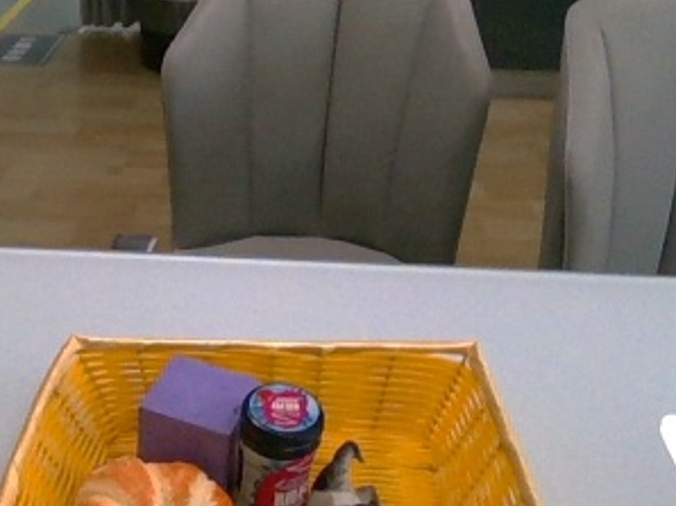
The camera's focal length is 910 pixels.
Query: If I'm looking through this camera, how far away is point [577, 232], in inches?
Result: Depth: 43.1 inches.
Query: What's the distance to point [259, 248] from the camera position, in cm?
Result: Close to 139.6 centimetres.
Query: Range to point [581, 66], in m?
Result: 1.112 metres, roughly.
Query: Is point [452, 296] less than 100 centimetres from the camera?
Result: Yes
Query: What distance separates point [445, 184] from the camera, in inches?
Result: It's about 50.0 inches away.
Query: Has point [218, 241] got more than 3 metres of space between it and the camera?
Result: No
